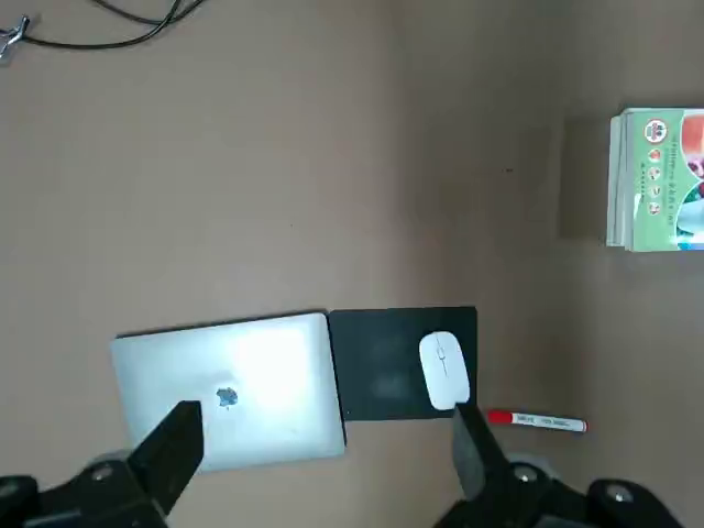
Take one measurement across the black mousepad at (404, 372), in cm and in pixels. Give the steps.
Real size ≈ 16.1 cm
Opposite edges: (402, 308), (406, 418)
Size in the image = √((406 − 402)² + (418 − 308)²) = 110 px
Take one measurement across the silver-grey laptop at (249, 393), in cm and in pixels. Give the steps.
Real size ≈ 30.4 cm
Opposite edges: (124, 409), (336, 383)
Size in the image = √((336 − 124)² + (409 − 383)²) = 214 px
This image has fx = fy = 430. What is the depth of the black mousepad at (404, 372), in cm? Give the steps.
Distance = focal length × real size ÷ size in the image = 430 × 16.1 ÷ 110 = 62.9 cm
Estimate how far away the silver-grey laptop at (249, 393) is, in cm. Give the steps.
Distance = focal length × real size ÷ size in the image = 430 × 30.4 ÷ 214 = 61.1 cm
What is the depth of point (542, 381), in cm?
60.9
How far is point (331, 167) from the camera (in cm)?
57.5
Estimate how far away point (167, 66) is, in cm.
55.8
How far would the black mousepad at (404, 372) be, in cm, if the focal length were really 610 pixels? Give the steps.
Distance = focal length × real size ÷ size in the image = 610 × 16.1 ÷ 110 = 89.3 cm
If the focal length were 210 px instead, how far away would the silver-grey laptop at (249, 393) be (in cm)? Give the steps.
Distance = focal length × real size ÷ size in the image = 210 × 30.4 ÷ 214 = 29.8 cm
